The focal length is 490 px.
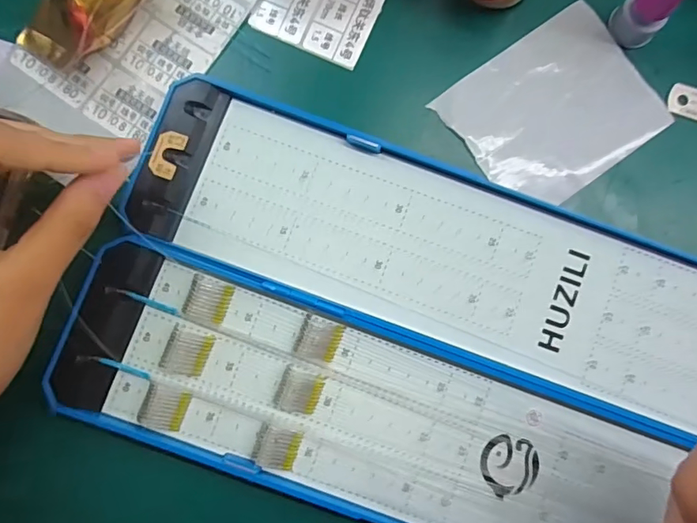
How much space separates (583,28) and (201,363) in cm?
26.4

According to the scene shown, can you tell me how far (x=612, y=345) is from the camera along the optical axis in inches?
9.33

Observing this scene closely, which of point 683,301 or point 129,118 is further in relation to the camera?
point 129,118

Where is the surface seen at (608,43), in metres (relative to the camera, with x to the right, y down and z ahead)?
(0.139, -0.117, 0.246)

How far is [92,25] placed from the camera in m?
0.24

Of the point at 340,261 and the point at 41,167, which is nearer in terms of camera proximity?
the point at 41,167

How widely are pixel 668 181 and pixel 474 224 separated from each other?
0.366ft

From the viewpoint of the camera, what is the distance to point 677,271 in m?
0.24

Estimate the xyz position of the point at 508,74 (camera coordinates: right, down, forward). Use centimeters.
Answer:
(8.6, -10.0, 25.0)

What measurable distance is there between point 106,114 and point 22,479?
0.610 feet

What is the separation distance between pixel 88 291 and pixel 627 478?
0.28m

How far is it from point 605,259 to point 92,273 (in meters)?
0.25

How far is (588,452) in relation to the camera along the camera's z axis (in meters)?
0.23

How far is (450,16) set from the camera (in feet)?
0.84

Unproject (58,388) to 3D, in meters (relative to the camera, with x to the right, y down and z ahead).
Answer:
(-0.136, 0.059, 0.243)

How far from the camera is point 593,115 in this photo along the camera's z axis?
24.5 centimetres

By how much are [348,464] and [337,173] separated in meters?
0.14

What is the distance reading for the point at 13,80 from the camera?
0.26 metres

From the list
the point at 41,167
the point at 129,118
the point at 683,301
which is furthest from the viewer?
the point at 129,118

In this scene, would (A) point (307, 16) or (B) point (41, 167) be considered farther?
(A) point (307, 16)

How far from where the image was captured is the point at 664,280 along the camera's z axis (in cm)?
23.7

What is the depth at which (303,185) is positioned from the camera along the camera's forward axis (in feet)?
0.82

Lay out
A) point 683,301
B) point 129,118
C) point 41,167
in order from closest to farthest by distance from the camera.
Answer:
point 41,167, point 683,301, point 129,118
